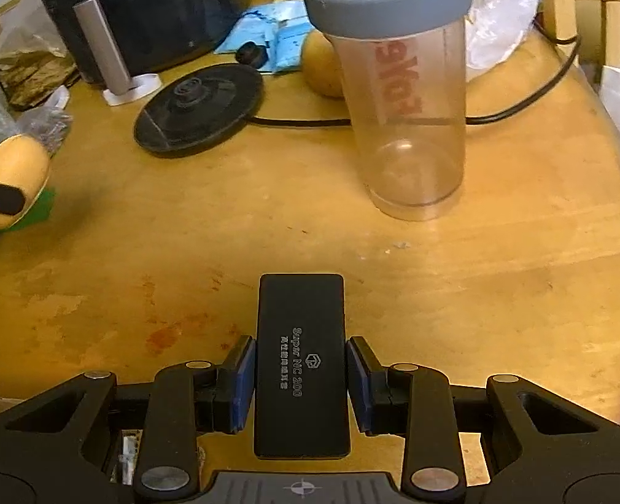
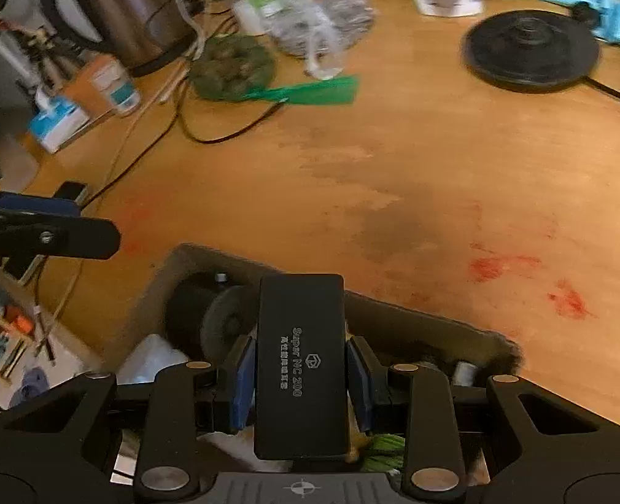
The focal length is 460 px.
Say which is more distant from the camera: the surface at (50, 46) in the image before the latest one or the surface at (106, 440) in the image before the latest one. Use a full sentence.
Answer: Out of the surface at (50, 46) in the image before the latest one and the surface at (106, 440) in the image before the latest one, the one further from the camera is the surface at (50, 46) in the image before the latest one.
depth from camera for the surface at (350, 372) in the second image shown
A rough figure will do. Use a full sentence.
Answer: Measured from the camera, the surface at (350, 372) in the second image shown is 118 mm away.
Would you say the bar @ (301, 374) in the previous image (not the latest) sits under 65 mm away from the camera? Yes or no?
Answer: No
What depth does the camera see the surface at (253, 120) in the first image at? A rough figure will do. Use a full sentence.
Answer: The surface at (253, 120) in the first image appears at a camera distance of 437 mm.
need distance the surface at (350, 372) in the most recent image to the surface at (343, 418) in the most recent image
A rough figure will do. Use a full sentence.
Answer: The direct distance between the surface at (350, 372) in the most recent image and the surface at (343, 418) in the most recent image works out to 13 mm.
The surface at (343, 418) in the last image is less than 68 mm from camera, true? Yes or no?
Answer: No
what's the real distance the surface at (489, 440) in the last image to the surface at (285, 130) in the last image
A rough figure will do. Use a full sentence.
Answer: Measured in 3D, the distance from the surface at (489, 440) in the last image to the surface at (285, 130) in the last image is 359 mm.
